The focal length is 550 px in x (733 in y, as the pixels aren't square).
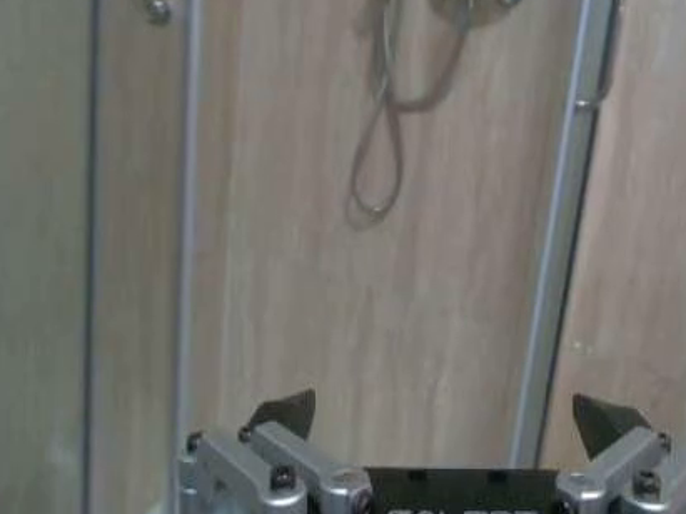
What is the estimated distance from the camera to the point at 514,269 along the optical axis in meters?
1.238

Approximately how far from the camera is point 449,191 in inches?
50.06

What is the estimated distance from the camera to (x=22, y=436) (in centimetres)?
100.4

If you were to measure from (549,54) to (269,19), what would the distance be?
2.245ft

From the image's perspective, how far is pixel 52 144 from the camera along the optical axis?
0.953 meters

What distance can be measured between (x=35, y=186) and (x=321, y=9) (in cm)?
68.5

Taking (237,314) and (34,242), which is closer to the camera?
(34,242)

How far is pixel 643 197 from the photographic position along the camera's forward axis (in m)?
1.118

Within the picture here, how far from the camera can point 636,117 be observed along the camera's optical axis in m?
1.101

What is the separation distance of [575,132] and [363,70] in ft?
2.104

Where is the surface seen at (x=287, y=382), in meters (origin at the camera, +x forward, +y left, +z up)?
(1.501, 0.138, -0.249)

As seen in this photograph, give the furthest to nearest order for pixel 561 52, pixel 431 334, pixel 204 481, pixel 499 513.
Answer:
pixel 431 334, pixel 561 52, pixel 204 481, pixel 499 513

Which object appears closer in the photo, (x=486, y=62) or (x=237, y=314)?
(x=486, y=62)

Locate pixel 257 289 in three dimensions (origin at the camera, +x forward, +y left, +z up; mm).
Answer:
(1494, 217, -62)

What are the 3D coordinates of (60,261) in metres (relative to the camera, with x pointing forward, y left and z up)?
(1.013, 0.478, -0.003)

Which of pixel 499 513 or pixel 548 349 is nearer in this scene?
pixel 499 513

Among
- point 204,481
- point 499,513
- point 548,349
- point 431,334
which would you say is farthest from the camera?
point 431,334

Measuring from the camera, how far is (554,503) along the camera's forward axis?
5.37 inches

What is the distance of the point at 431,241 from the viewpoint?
130.4 centimetres

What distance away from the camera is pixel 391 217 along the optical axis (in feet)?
4.375

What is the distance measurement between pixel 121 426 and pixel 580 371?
102.4 centimetres

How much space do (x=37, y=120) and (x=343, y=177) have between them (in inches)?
25.72

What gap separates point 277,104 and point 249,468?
4.256 feet
